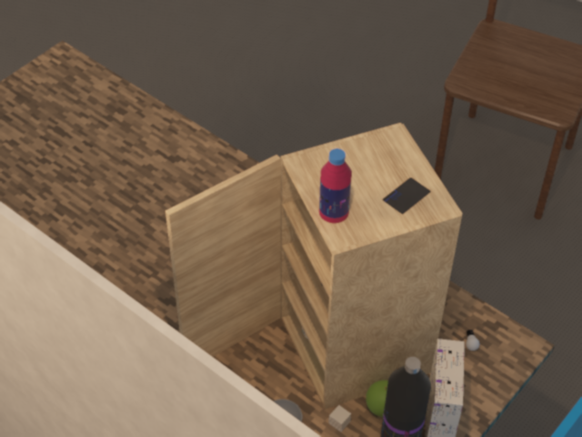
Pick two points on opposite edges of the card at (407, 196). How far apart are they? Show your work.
True size ≈ 5.0 cm
Edge pixels: (399, 186), (414, 205)
Size in pixels = sqrt((414 - 399)^2 + (205 - 186)^2) = 24 px
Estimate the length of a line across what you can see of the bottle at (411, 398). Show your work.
True size ≈ 8.5 cm
Edge pixels: (386, 395), (427, 401)
Size in pixels = sqrt((427 - 386)^2 + (401 - 395)^2) = 41 px
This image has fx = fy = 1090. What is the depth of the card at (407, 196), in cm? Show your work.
Distance from the camera = focal length * true size / size in pixels = 1090 * 5.0 / 24 = 227.1 cm
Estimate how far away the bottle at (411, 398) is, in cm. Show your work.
Distance from the camera = focal length * true size / size in pixels = 1090 * 8.5 / 41 = 226.0 cm
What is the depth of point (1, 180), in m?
2.901
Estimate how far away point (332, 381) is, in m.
2.374
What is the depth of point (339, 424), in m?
2.398
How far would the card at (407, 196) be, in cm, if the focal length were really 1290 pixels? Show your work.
Distance from the camera = focal length * true size / size in pixels = 1290 * 5.0 / 24 = 268.8 cm
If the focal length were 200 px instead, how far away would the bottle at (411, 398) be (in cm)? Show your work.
Distance from the camera = focal length * true size / size in pixels = 200 * 8.5 / 41 = 41.5 cm
